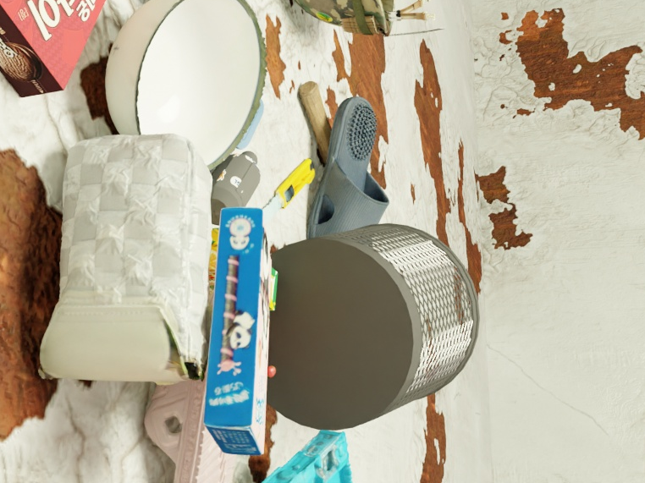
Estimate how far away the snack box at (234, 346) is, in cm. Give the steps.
Edge pixels: (245, 207), (233, 454)
Physical size ≈ 17.4 cm
Size in the image = sqrt((245 - 233)^2 + (454 - 207)^2) = 247 px
Focal length ≈ 780 px
Distance from the camera = focal length * physical size / size in the image = 780 * 17.4 / 247 = 54.9 cm
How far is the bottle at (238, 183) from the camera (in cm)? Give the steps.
Edge pixels: (253, 153), (213, 224)
Physical size ≈ 8.2 cm
Size in the image = sqrt((253 - 213)^2 + (224 - 153)^2) = 81 px
Distance from the camera = focal length * physical size / size in the image = 780 * 8.2 / 81 = 79.0 cm
